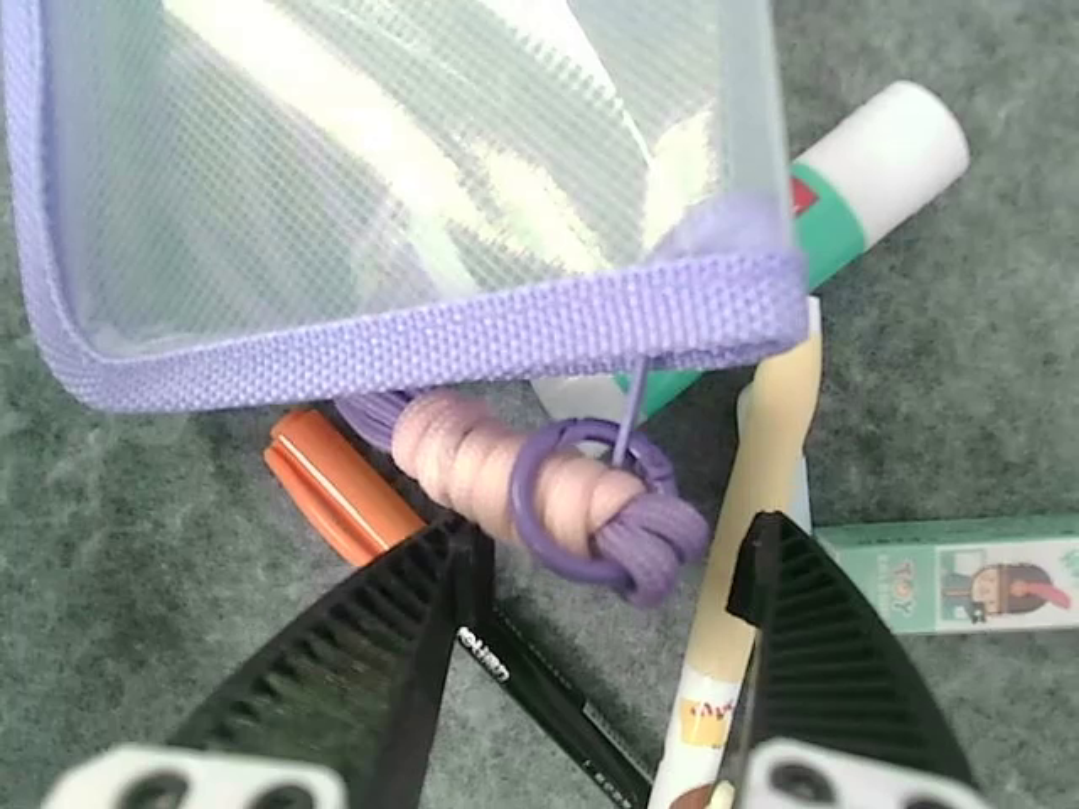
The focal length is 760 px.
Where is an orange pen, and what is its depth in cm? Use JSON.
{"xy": [339, 481], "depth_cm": 14.2}
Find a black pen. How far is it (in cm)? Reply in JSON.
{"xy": [548, 710], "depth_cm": 14.7}
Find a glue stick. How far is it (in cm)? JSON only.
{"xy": [877, 169], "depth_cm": 12.2}
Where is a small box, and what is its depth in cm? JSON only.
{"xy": [944, 575], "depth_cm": 13.1}
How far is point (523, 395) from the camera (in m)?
0.15
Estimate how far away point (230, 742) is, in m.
0.08
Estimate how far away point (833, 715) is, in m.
0.08
